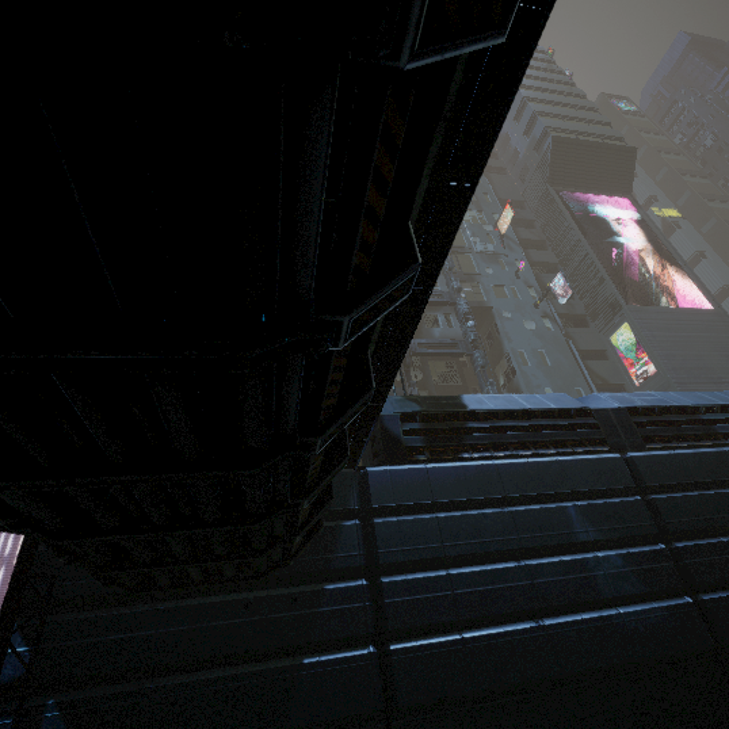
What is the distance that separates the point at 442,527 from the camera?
25.8 feet

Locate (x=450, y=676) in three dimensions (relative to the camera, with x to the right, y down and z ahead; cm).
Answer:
(130, 469, 658)

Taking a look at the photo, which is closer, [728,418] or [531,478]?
[531,478]

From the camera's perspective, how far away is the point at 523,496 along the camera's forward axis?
8.52 m

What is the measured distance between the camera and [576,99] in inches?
1775

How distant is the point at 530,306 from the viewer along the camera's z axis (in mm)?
31139

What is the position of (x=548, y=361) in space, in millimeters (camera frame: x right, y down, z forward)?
(12158, -219, 28425)

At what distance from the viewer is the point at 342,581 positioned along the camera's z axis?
714cm

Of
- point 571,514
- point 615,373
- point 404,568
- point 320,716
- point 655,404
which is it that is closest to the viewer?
point 320,716

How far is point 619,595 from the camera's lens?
7.72m

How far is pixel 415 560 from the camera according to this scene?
7.47 m

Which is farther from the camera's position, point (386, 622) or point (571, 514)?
point (571, 514)

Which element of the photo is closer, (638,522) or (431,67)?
(431,67)

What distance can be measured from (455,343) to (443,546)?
18533 mm

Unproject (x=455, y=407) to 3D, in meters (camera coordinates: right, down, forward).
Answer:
(2.16, 1.01, 10.20)

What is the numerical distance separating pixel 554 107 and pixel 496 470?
46858 mm

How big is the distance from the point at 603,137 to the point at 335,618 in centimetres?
4858

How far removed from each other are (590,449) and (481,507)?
341 cm

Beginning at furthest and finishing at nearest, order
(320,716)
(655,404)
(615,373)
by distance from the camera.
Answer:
(615,373) → (655,404) → (320,716)

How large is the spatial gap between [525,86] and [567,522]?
166 ft

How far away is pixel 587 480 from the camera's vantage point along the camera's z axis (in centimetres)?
896

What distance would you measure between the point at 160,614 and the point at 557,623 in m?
6.27

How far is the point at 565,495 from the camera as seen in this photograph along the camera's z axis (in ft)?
28.7
